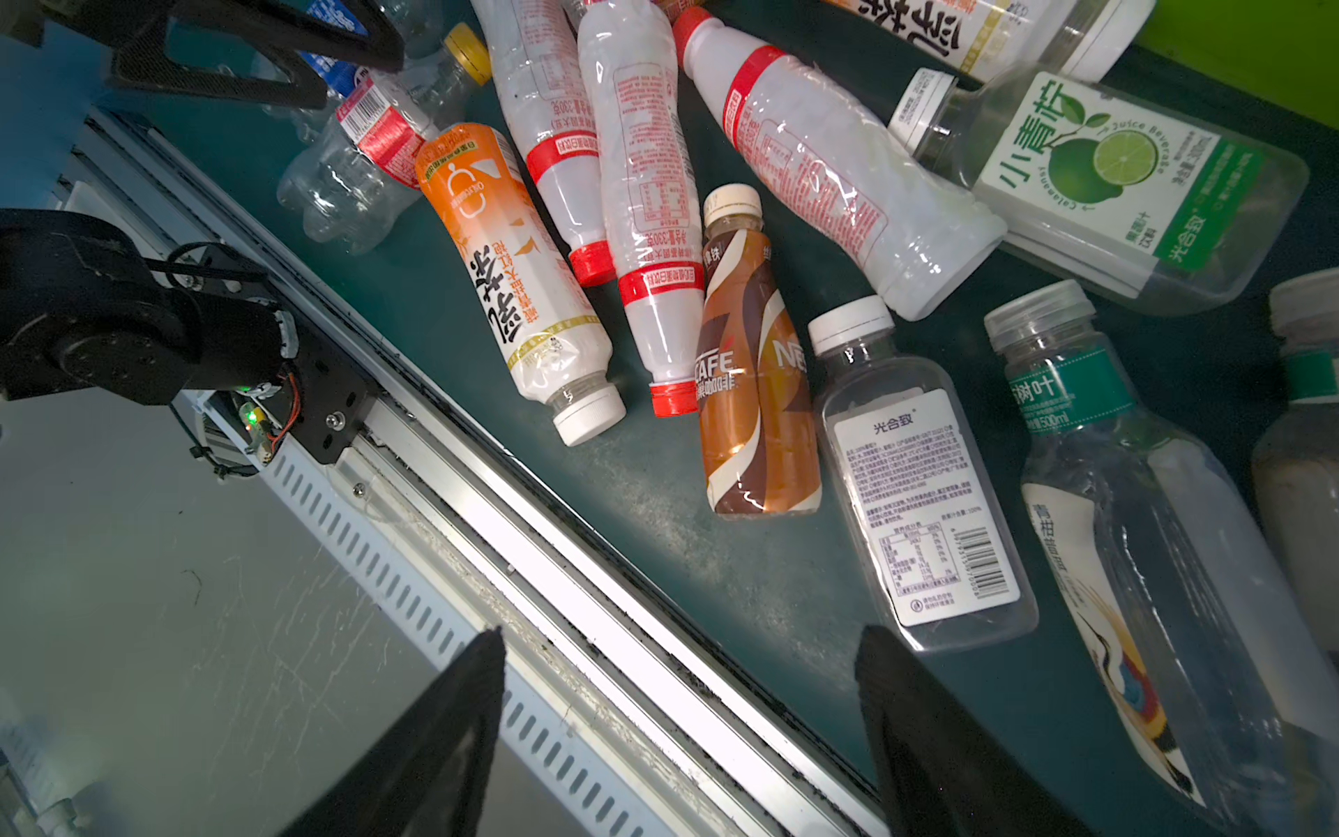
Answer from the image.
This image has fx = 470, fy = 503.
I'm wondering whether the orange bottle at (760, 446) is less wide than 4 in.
yes

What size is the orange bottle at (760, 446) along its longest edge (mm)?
~164 mm

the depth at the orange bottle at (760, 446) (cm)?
~21.8 cm

